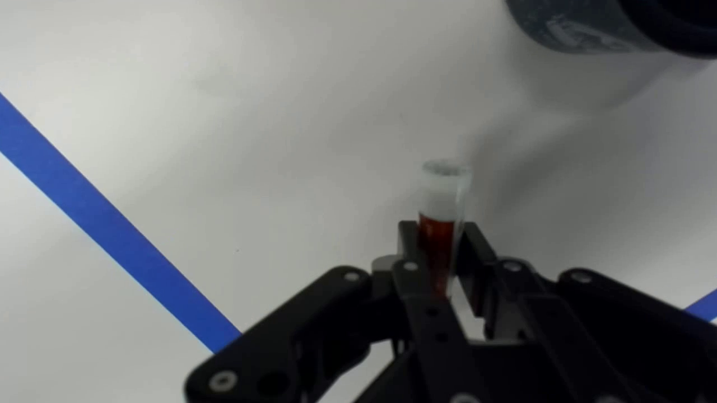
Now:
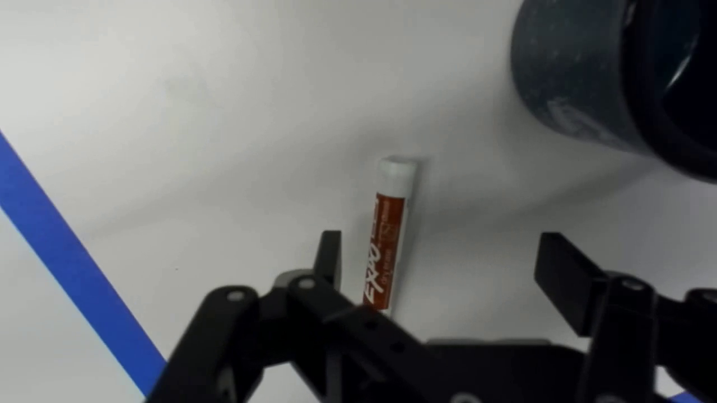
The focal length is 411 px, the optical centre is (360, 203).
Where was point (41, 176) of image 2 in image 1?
[103, 188]
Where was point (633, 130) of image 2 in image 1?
[629, 25]
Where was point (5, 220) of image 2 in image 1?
[81, 233]
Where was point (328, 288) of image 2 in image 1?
on the gripper
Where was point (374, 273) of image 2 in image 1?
moved
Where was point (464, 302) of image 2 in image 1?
[501, 232]
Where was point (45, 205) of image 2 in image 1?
[111, 213]
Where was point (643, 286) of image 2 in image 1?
on the gripper
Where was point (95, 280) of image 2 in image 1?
[167, 273]
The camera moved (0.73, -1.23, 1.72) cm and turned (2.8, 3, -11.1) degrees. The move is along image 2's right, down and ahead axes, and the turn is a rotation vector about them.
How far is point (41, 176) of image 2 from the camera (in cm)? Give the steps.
Match in image 1: (103, 188)
Lens distortion: small
Without the rotation = (103, 188) rotated by (-2.8, -3, 11.1) degrees = (79, 155)
Disparity in x = 79 - 41 = 38 px
Pixels from centre = 79 - 360 = -281 px
Depth = (focal length * move right - pixels from centre * move ahead) / disparity = (411 * 0.73 - (-281) * 1.72) / 38 = (300.03 - (-483.32)) / 38 = 783.35 / 38 = 20.6 cm
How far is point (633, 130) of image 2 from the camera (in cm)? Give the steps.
Match in image 1: (629, 25)
Lens distortion: small
Without the rotation = (629, 25) rotated by (-2.8, -3, 11.1) degrees = (621, 104)
Disparity in y = 104 - 130 = -26 px
Pixels from centre = 104 - 203 = -99 px
Depth = (focal length * move down - pixels from centre * move ahead) / disparity = (411 * (-1.23) - (-99) * 1.72) / (-26) = (-505.53 - (-170.28)) / (-26) = -335.25 / (-26) = 12.9 cm
